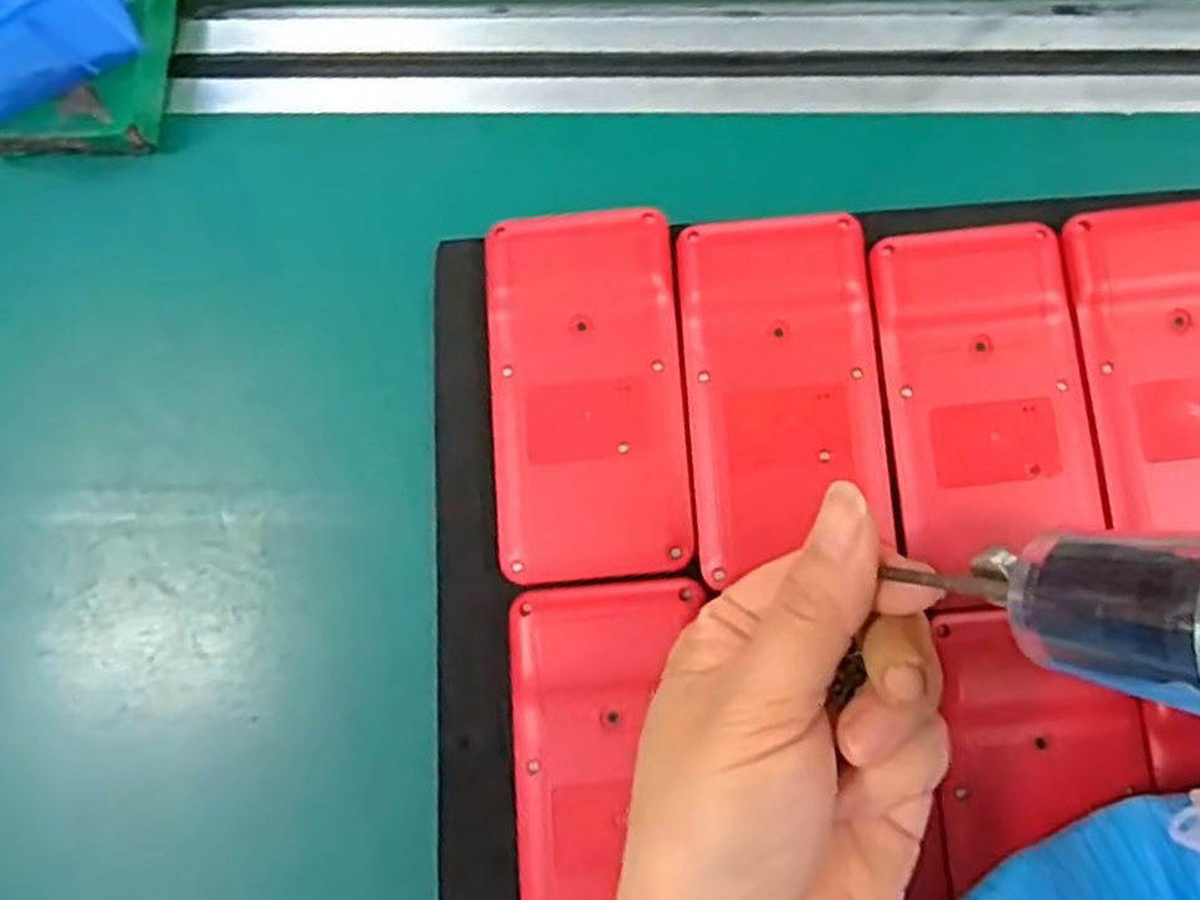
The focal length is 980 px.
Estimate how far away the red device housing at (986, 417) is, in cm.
31.0
